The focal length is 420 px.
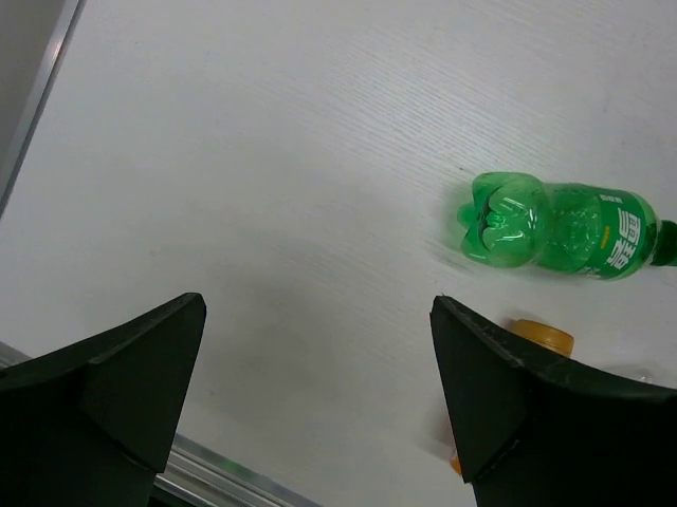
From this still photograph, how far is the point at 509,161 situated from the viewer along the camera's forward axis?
0.298 meters

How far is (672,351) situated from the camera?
0.308 m

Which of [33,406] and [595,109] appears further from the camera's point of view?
[595,109]

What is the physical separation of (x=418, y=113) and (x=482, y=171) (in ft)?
0.206

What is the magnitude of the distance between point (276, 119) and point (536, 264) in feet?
0.672

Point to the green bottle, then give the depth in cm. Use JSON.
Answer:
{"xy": [561, 226], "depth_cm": 24.4}

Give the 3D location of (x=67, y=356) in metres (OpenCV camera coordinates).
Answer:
(-0.056, 0.021, 0.088)

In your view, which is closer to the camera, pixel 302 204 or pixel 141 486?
pixel 141 486

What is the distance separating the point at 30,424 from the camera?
0.216ft

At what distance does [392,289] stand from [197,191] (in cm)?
16.6

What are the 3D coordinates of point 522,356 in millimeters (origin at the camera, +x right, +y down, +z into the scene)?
(41, 21, 88)

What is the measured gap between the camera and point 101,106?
0.311 meters

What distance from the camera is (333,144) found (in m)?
0.304

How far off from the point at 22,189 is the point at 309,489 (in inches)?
13.12

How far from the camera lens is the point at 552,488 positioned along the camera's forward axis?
72mm

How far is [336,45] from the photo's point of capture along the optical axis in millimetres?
295

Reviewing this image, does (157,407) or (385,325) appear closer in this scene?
(157,407)

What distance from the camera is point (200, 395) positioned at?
336 mm
